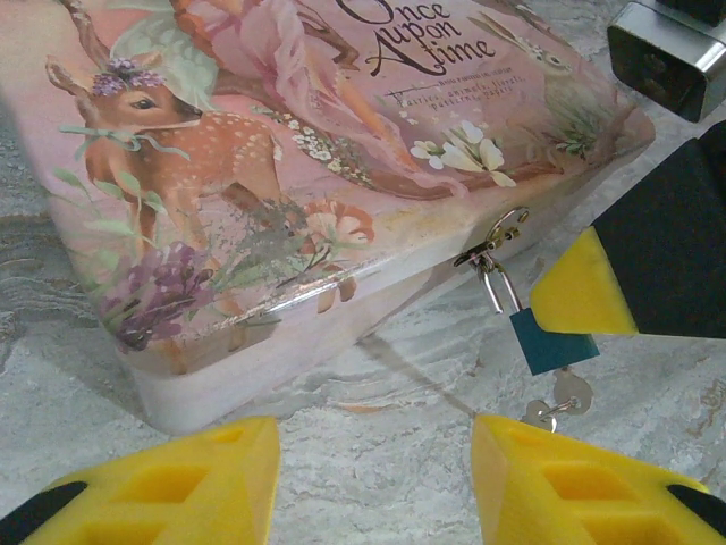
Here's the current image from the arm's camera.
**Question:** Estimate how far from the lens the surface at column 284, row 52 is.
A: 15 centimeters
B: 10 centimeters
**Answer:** A

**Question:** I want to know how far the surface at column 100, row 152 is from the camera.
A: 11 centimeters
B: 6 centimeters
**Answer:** A

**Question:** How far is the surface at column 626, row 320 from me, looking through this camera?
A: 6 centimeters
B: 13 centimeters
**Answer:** B

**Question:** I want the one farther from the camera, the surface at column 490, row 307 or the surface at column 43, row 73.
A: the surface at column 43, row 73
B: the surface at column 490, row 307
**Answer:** B

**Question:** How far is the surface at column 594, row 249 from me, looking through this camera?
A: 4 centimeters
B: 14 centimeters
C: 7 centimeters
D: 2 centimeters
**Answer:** B

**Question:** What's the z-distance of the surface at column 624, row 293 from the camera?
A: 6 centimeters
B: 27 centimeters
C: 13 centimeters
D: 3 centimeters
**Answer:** C

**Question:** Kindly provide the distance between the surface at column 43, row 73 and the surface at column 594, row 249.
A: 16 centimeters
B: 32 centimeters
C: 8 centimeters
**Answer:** A

